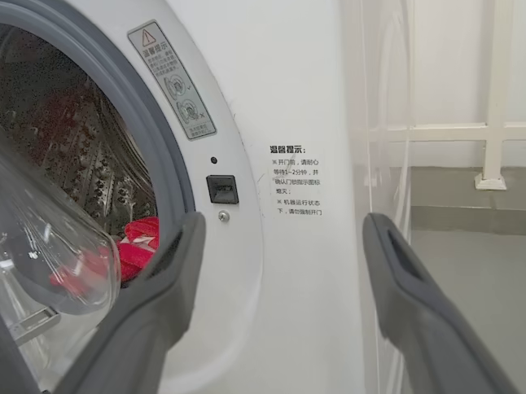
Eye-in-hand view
[INFO] estimated width of the printed notice at column 295, row 171 (cm): 3
[INFO] camera range to the white railing (cm): 102
[INFO] the printed notice at column 295, row 171 distance from the white railing at column 501, row 130 (cm): 98
